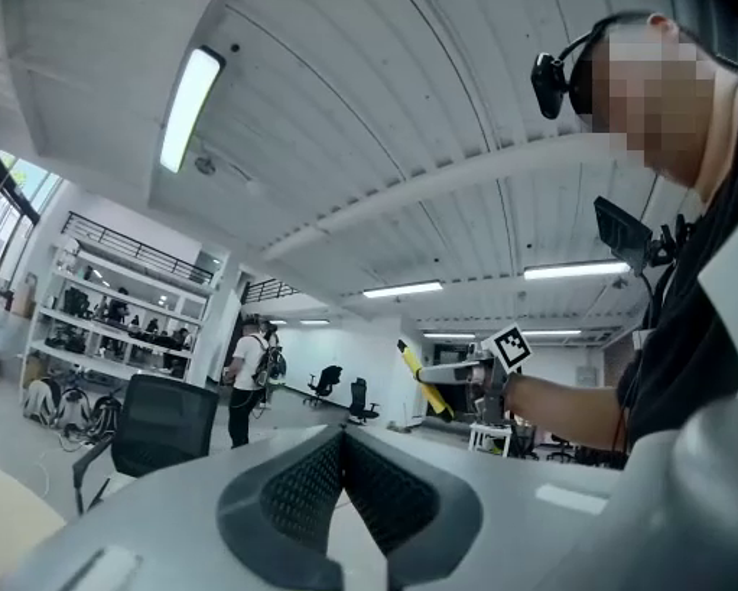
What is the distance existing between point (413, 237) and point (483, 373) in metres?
2.53

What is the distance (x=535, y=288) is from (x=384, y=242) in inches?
92.56

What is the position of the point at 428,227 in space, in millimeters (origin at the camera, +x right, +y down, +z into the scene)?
(679, -776, 2456)

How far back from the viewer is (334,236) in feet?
9.40

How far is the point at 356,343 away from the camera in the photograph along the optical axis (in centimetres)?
518.9

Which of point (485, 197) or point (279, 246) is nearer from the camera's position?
point (485, 197)

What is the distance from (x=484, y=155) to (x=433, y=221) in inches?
36.25

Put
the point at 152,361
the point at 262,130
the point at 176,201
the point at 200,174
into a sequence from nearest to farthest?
the point at 262,130
the point at 200,174
the point at 176,201
the point at 152,361

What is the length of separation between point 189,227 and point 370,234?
2.56 metres

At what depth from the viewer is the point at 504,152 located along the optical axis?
139.0 cm

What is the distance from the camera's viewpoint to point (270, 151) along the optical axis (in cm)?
166.0

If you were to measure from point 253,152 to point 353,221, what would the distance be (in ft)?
3.91

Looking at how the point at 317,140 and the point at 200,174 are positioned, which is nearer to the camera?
the point at 317,140

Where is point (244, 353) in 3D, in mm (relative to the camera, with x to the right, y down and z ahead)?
(-1181, 543, 1822)

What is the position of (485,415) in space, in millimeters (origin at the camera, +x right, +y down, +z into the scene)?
(187, 181, 294)

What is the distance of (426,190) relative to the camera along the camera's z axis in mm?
1765

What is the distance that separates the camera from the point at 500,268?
9.595 feet

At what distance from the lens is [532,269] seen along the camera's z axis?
216.7 centimetres

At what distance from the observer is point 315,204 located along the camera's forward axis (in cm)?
231.6

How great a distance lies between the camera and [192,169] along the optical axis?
1.75 m

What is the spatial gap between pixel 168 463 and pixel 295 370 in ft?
17.07

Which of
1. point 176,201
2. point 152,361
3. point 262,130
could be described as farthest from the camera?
point 152,361
